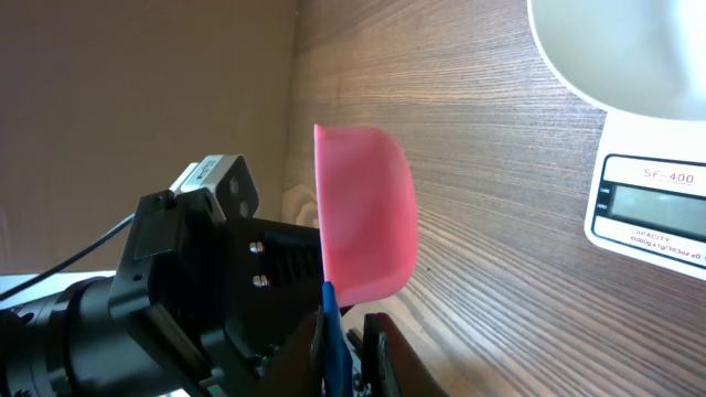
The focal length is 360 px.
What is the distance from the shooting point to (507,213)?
1.034ft

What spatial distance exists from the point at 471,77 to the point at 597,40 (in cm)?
16.9

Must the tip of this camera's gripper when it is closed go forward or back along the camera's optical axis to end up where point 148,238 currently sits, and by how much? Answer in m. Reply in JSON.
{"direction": "forward", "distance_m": 0.040}

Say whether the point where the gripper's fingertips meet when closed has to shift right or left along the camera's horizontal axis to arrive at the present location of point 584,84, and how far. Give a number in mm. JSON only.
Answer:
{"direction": "right", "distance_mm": 111}

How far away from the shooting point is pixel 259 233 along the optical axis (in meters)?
0.168

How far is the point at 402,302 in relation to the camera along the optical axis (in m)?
0.453

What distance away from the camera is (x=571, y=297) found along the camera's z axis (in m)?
0.266

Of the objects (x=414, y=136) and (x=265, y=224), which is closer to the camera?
(x=265, y=224)

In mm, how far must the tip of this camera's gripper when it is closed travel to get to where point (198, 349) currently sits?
70

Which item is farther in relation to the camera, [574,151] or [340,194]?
[574,151]

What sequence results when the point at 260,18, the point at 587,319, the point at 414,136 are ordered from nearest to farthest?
the point at 587,319
the point at 414,136
the point at 260,18

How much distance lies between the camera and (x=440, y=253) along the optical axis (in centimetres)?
39.1

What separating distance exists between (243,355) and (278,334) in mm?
15

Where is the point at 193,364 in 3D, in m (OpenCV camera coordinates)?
(-0.058, 0.062, 0.133)

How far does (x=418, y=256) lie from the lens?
42.3cm

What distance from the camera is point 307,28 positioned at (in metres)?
0.745

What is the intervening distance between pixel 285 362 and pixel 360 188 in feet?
0.192

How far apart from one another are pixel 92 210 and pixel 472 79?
76.2 cm

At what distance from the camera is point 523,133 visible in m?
0.302

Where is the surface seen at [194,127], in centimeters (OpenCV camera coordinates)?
(-33.0, -15.1, 76.1)

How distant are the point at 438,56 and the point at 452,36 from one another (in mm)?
26

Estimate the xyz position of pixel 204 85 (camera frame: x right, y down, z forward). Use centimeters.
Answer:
(-30.4, -23.7, 74.8)

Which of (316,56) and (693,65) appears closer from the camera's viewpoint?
(693,65)

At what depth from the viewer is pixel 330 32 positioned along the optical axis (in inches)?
25.21

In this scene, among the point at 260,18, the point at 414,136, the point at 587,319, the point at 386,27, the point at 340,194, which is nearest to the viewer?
the point at 340,194

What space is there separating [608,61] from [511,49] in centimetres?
14.2

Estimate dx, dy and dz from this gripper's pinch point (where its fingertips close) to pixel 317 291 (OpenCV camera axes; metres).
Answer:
(-0.013, 0.004, 0.053)
